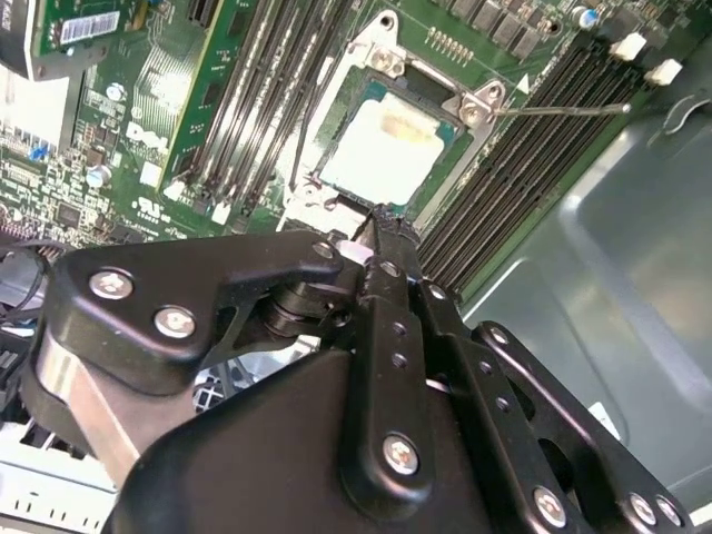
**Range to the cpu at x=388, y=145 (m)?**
0.202 m

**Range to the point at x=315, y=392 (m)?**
0.075 m

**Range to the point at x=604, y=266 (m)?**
0.185 m

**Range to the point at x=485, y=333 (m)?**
0.119 m

